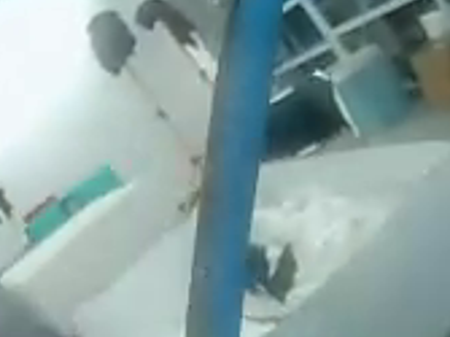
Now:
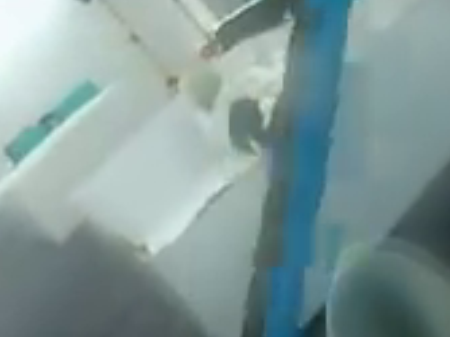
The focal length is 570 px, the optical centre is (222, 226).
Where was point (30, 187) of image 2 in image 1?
[41, 285]
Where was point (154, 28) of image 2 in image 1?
[182, 105]
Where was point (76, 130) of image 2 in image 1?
[91, 227]
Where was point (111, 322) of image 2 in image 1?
out of view
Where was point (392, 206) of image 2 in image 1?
out of view
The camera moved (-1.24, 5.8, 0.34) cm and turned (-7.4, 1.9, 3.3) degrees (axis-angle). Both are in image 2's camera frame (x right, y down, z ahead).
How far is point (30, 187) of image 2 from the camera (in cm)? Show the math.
Same point in image 1: (41, 285)
Lens distortion: too large to triangulate
Depth by eye ≈ 95.2 cm
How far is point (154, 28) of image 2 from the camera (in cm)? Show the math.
Same point in image 1: (182, 105)
Lens distortion: too large to triangulate
Depth by eye ≈ 450.1 cm
